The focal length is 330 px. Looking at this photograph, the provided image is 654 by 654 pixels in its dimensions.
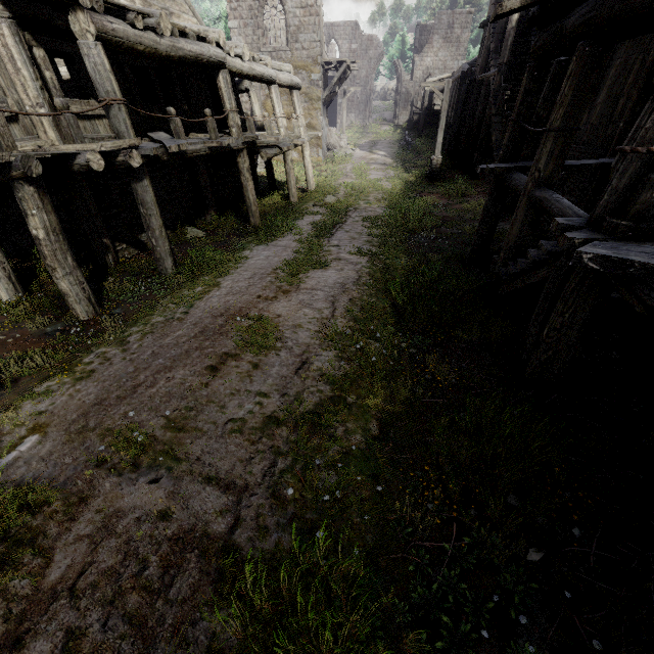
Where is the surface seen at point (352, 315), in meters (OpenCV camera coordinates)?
(0.46, -0.22, 6.00)

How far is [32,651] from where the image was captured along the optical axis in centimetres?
219

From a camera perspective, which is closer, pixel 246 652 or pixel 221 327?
pixel 246 652

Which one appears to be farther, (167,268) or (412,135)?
(412,135)

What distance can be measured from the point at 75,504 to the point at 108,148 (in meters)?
6.29

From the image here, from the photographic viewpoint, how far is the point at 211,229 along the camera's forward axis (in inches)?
462

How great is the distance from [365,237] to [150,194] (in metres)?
5.80

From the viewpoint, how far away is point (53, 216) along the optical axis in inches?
221

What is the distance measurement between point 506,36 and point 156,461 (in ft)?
72.5

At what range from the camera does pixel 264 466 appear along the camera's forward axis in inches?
131

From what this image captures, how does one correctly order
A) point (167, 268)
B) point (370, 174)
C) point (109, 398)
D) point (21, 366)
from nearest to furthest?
point (109, 398) < point (21, 366) < point (167, 268) < point (370, 174)

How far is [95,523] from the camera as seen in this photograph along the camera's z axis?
290 centimetres

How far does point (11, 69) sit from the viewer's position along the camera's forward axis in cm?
669

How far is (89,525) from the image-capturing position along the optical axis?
9.47ft

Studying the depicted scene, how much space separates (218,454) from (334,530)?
144 cm

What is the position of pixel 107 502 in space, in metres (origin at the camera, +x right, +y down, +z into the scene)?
(-2.06, 1.64, 3.07)

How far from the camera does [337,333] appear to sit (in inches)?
216

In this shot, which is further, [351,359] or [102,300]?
[102,300]

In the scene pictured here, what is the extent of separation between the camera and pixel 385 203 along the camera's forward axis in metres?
14.2

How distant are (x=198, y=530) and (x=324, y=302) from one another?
170 inches

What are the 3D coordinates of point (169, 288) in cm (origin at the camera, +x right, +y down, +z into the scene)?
(-355, -86, 734)

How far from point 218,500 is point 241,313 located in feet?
12.0

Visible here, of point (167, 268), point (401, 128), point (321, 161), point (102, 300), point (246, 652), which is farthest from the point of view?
point (401, 128)
